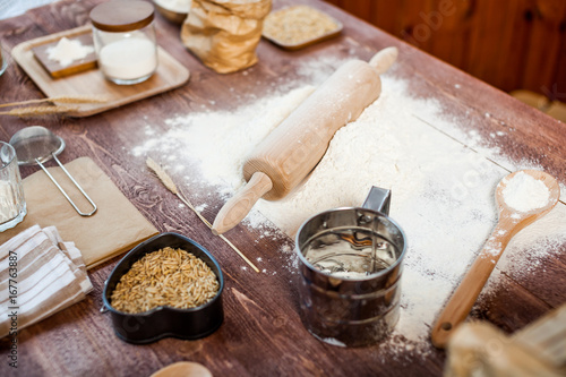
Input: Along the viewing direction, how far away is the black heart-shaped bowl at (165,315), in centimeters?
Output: approx. 88.9 cm
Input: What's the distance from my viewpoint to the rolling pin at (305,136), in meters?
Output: approx. 1.067 m
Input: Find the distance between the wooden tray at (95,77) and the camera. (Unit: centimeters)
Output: approx. 132.7 cm
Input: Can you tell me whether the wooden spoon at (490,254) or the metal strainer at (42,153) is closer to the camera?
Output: the wooden spoon
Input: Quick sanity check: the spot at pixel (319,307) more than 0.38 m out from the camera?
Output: yep
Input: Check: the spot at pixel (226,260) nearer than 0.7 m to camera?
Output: nope
